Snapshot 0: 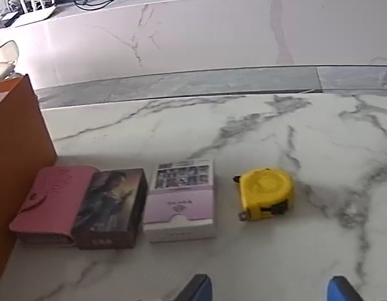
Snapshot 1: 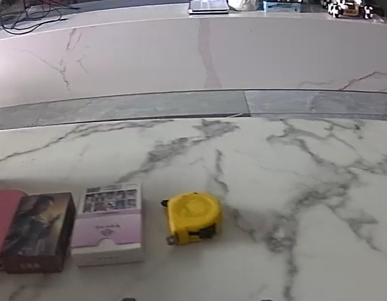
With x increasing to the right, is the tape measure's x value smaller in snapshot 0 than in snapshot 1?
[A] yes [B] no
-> [B]
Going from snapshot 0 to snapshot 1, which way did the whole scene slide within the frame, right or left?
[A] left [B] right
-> [A]
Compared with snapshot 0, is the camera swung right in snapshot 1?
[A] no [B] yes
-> [B]
